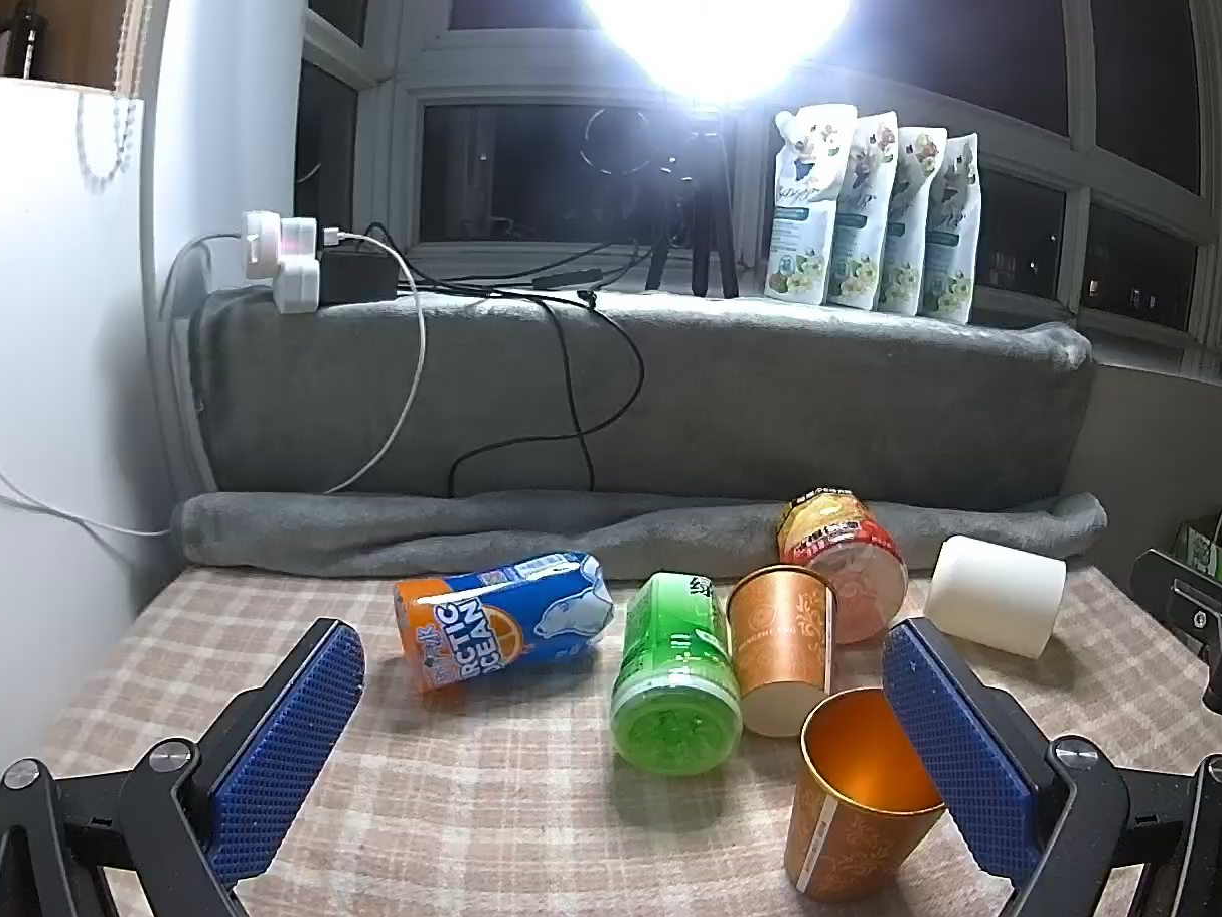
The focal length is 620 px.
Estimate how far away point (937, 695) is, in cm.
8.2
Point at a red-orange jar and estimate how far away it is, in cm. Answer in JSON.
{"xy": [843, 565], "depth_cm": 36.9}
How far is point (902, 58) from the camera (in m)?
1.059
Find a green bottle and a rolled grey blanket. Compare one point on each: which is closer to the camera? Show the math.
Green bottle: at (674, 685), depth ≈ 26.8 cm
Rolled grey blanket: at (635, 525), depth ≈ 45.5 cm
Compare the depths: 26.8 < 45.5
Closer to the camera: green bottle
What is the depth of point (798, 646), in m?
0.308
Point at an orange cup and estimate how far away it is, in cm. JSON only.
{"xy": [852, 811], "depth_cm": 17.6}
